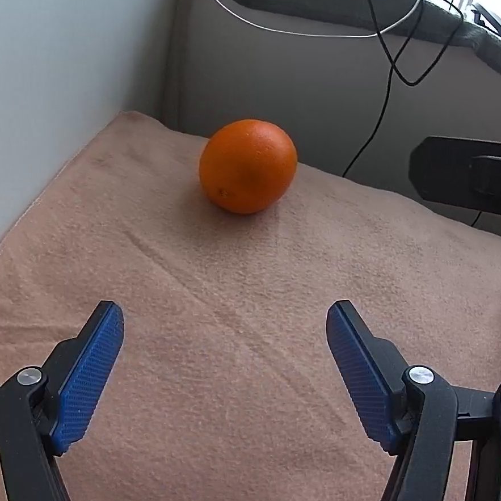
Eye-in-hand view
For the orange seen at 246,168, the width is 63 millimetres.
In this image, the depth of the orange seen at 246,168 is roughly 219 millimetres.
